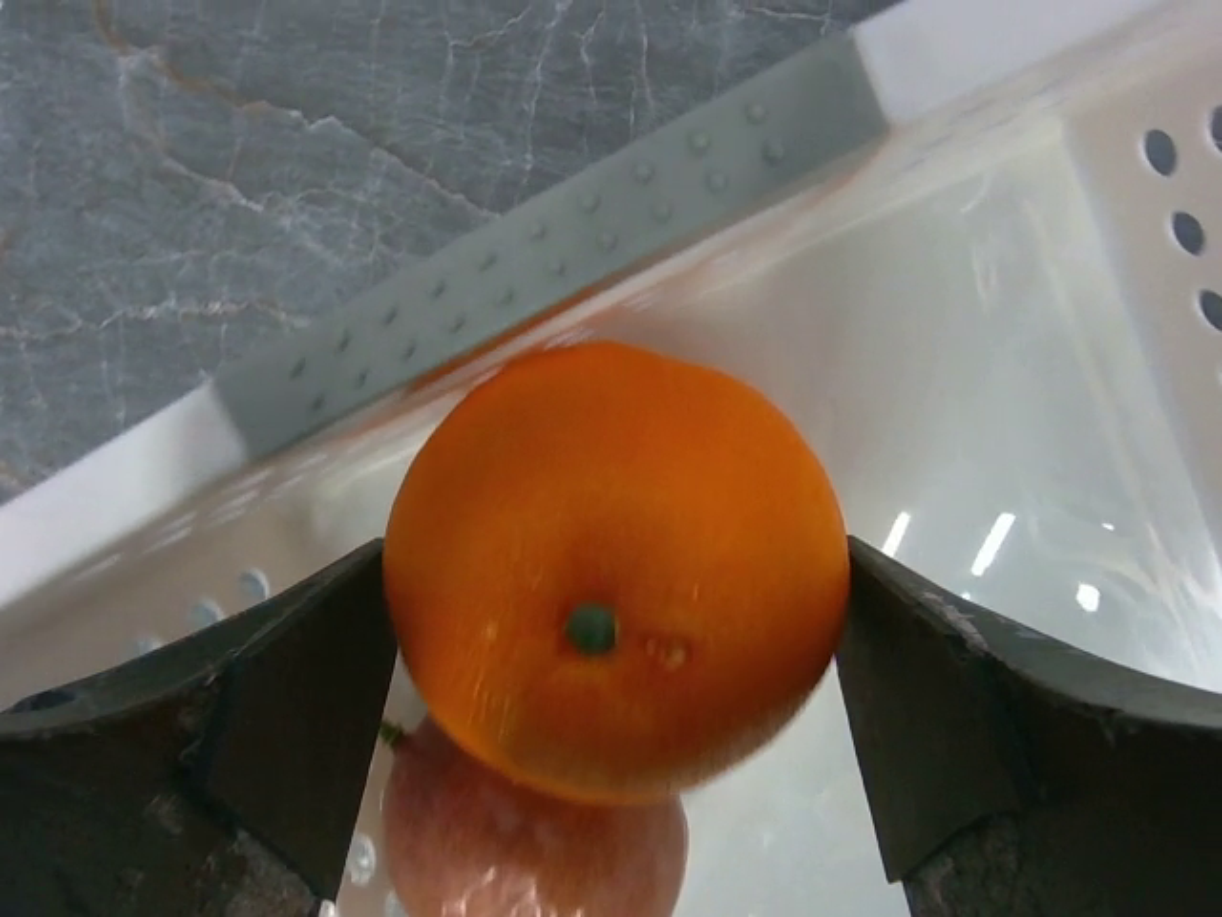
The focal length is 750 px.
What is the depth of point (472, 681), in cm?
10.3
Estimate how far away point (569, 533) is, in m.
0.100
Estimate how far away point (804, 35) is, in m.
0.147
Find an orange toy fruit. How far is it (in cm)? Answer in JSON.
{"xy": [617, 545], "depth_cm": 9.9}
